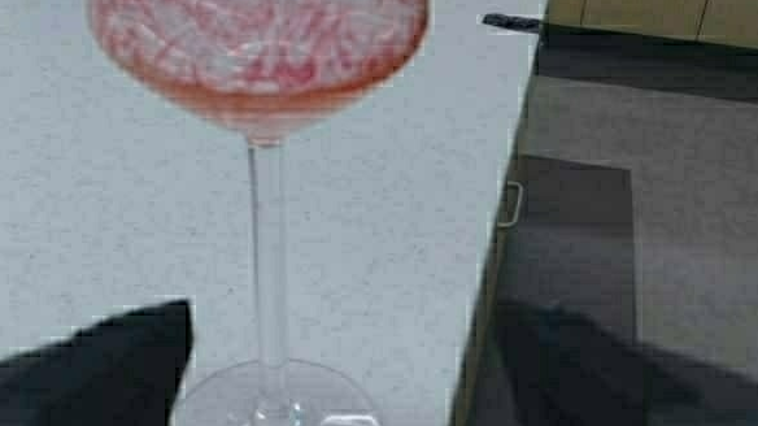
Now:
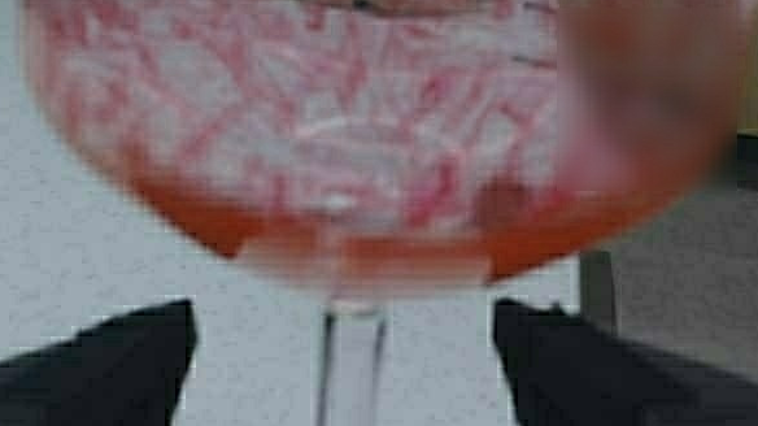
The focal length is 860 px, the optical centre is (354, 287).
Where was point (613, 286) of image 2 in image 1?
[629, 206]
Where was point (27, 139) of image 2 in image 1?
[74, 77]
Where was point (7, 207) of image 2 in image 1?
[63, 132]
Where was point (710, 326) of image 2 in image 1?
[723, 243]
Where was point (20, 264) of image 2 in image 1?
[77, 174]
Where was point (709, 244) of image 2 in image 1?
[728, 164]
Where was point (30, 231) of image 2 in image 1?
[82, 150]
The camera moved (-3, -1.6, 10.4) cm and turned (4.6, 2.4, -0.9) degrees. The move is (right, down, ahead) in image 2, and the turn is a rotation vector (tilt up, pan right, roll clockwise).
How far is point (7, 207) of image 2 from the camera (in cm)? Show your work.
Same point in image 1: (63, 132)
Lens distortion: small
Without the rotation = (63, 132) rotated by (-4.6, -2.4, 0.9) degrees = (28, 196)
Parallax in x = 28 − 7 = 21 px
Pixels from centre = 28 − 354 = -326 px
Depth = (focal length × move right − pixels from centre × move ahead) / parallax = (860 × (-3) − (-326) × 10.4) / 21 = (-2580 − (-3390.4)) / 21 = 810.4 / 21 = 38.6 cm
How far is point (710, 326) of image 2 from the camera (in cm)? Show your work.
Same point in image 1: (723, 243)
Lens distortion: small
Without the rotation = (723, 243) rotated by (-4.6, -2.4, 0.9) degrees = (681, 318)
Parallax in x = 681 − 710 = -29 px
Pixels from centre = 681 − 354 = 327 px
Depth = (focal length × move right − pixels from centre × move ahead) / parallax = (860 × (-3) − 327 × 10.4) / (-29) = (-2580 − 3400.8) / (-29) = -5980.8 / (-29) = 206.2 cm
